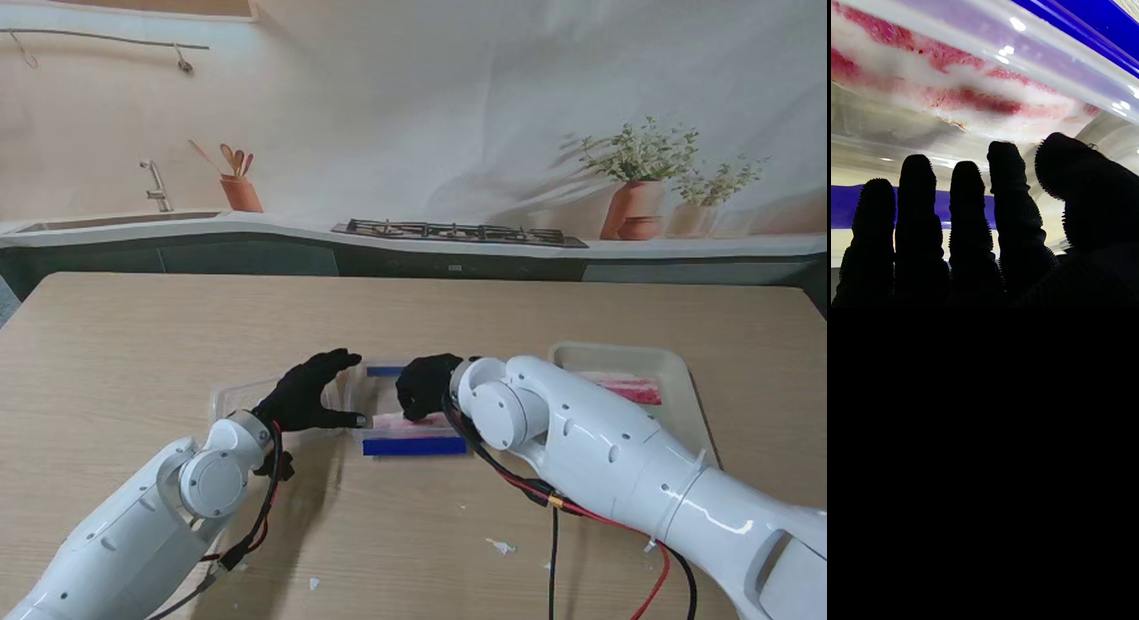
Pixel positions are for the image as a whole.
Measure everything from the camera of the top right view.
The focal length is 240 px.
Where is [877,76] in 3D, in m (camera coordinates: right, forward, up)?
(-0.048, 0.109, 0.034)

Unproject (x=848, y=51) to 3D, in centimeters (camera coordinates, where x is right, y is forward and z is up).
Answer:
(-5.4, 9.7, 4.1)

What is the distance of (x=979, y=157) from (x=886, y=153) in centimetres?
6.4

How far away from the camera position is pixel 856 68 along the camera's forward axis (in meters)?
0.10

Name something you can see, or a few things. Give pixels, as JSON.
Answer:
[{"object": "bacon", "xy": [958, 90]}]

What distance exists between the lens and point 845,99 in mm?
125

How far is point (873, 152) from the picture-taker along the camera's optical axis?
162mm

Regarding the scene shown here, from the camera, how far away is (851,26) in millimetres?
89

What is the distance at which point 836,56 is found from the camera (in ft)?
0.32

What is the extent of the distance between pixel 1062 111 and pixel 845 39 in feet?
0.35

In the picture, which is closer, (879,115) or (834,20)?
(834,20)

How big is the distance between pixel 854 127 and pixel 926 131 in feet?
0.13

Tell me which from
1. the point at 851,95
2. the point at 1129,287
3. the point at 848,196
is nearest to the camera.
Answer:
the point at 1129,287

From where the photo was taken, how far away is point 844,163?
0.17 metres

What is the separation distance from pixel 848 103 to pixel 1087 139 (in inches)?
6.70

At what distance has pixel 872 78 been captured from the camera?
10.9 centimetres

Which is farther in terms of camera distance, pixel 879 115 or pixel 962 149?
pixel 962 149

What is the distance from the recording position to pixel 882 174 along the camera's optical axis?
18.5 centimetres
